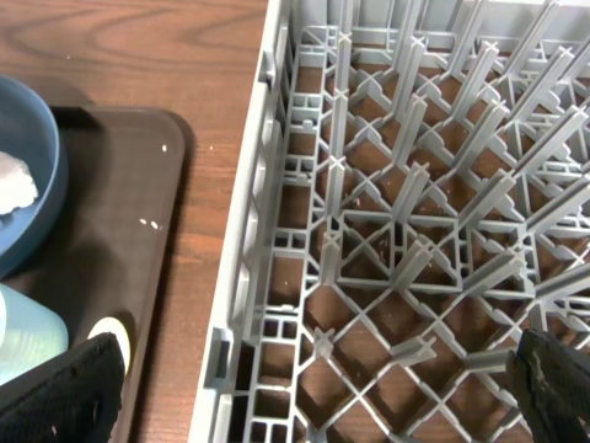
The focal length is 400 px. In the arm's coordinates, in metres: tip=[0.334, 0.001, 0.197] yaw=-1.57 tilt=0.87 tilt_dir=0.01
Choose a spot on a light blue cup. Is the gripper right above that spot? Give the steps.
Light blue cup: at (17, 330)
Going straight down, the gripper lands at: (316, 394)
Error right in the picture ≈ -0.170 m
Error up in the picture ≈ 0.030 m
Picture right, in the arm's axes = (cos(yaw), sin(yaw)) = (cos(-1.57), sin(-1.57)) = (0.001, -1.000)
Picture up, in the arm's axes = (-sin(yaw), cos(yaw)) = (1.000, 0.001)
Move = error right * picture right + error up * picture up = -0.170 * (0.001, -1.000) + 0.030 * (1.000, 0.001) = (0.030, 0.170) m
Target = tip + move = (0.334, 0.001) + (0.030, 0.170) = (0.364, 0.171) m
Distance to move = sqrt(0.030^2 + 0.170^2) = 0.173 m
Lined up (within 0.02 m)? 0.173 >= 0.02, so no
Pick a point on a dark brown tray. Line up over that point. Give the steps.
Dark brown tray: at (91, 272)
Going straight down, the gripper lands at: (316, 394)
Error right in the picture ≈ -0.178 m
Error up in the picture ≈ 0.088 m
Picture right, in the arm's axes = (cos(yaw), sin(yaw)) = (cos(-1.57), sin(-1.57)) = (0.001, -1.000)
Picture up, in the arm's axes = (-sin(yaw), cos(yaw)) = (1.000, 0.001)
Move = error right * picture right + error up * picture up = -0.178 * (0.001, -1.000) + 0.088 * (1.000, 0.001) = (0.088, 0.178) m
Target = tip + move = (0.334, 0.001) + (0.088, 0.178) = (0.422, 0.179) m
Distance to move = sqrt(0.088^2 + 0.178^2) = 0.199 m
Already lined up (within 0.02 m)? 0.199 >= 0.02, so no
